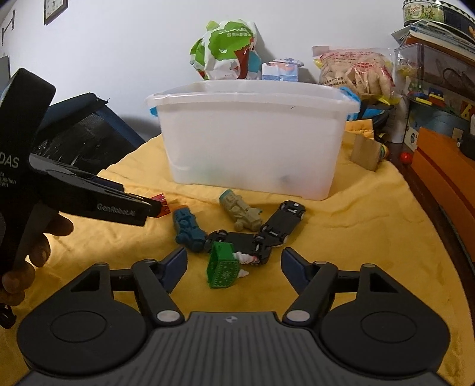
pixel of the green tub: green tub not found
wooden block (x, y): (366, 151)
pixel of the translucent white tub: (252, 142)
